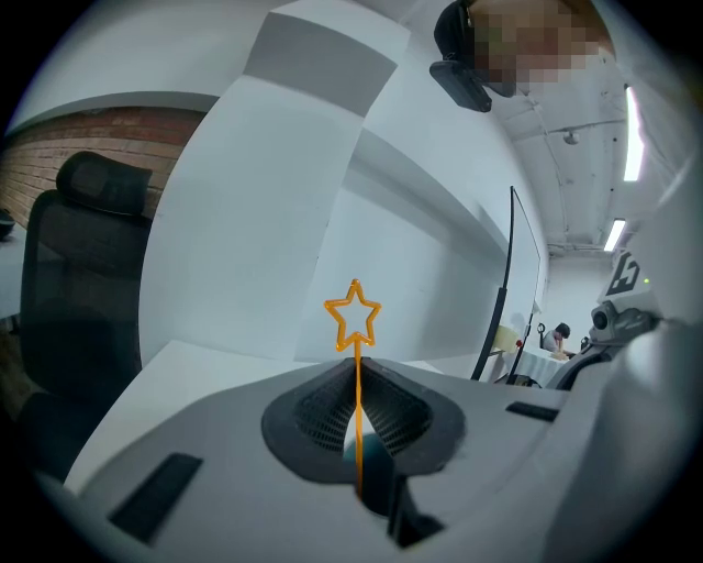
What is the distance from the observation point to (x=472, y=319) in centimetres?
110.8

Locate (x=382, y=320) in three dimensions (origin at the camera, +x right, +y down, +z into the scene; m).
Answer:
(0.124, 0.178, 0.721)

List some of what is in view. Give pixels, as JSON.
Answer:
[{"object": "star stick", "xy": [357, 407]}]

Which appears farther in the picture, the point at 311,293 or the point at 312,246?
the point at 311,293

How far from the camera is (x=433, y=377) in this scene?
0.237 ft

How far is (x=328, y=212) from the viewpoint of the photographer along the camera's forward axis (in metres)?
0.375

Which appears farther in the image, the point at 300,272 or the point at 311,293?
the point at 311,293

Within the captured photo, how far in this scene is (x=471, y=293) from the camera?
104.4cm

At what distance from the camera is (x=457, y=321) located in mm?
1007

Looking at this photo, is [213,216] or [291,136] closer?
[213,216]

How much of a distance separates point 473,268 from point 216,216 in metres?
1.346

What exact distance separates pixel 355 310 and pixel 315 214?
15.92 inches

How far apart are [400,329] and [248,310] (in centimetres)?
66.5

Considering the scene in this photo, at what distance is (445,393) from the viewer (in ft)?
0.192

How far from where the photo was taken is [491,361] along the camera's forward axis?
4.668 ft

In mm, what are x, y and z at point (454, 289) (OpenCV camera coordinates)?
(615, 56, 938)

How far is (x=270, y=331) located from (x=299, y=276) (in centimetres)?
14.2

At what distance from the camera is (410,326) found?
0.804 metres
